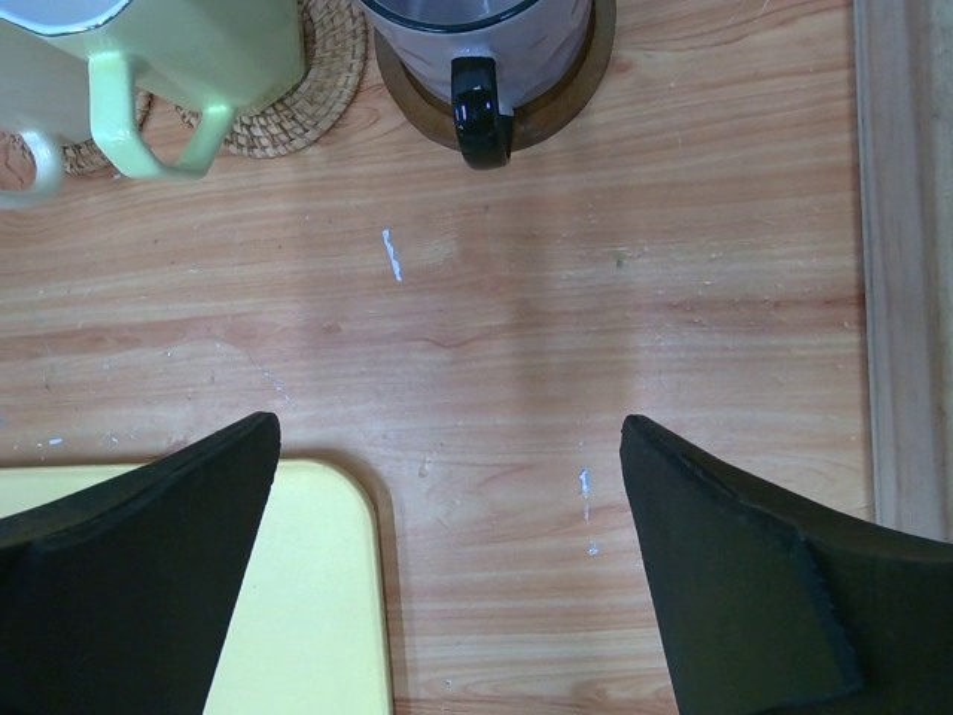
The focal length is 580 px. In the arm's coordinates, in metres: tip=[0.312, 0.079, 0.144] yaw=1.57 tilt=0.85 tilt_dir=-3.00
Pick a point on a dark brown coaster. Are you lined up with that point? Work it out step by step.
Dark brown coaster: pixel (572, 82)
Where the gripper would land if lowered vertically: (502, 388)
Gap right in the image ~ 0.032 m
Gap up in the image ~ 0.136 m
Image right, in the arm's axes = (cos(yaw), sin(yaw)) = (cos(1.57), sin(1.57)) = (0.001, 1.000)
Image up, in the arm's axes = (-sin(yaw), cos(yaw)) = (-1.000, 0.001)
Move = gap right * image right + gap up * image up = 0.032 * (0.001, 1.000) + 0.136 * (-1.000, 0.001) = (-0.136, 0.032) m
New position = tip + move = (0.312, 0.079) + (-0.136, 0.032) = (0.176, 0.111) m
Distance to move = sqrt((-0.136)**2 + 0.032**2) = 0.140 m
Lined up (within 0.02 m)? 0.140 >= 0.02, so no
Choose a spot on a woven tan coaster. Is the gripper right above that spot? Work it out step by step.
Woven tan coaster: pixel (320, 75)
Where the gripper would land if lowered vertically: (502, 388)
Gap right in the image ~ -0.088 m
Gap up in the image ~ 0.151 m
Image right, in the arm's axes = (cos(yaw), sin(yaw)) = (cos(1.57), sin(1.57)) = (0.001, 1.000)
Image up, in the arm's axes = (-sin(yaw), cos(yaw)) = (-1.000, 0.001)
Move = gap right * image right + gap up * image up = -0.088 * (0.001, 1.000) + 0.151 * (-1.000, 0.001) = (-0.151, -0.088) m
New position = tip + move = (0.312, 0.079) + (-0.151, -0.088) = (0.161, -0.009) m
Distance to move = sqrt((-0.151)**2 + (-0.088)**2) = 0.175 m
Lined up (within 0.02 m)? 0.175 >= 0.02, so no
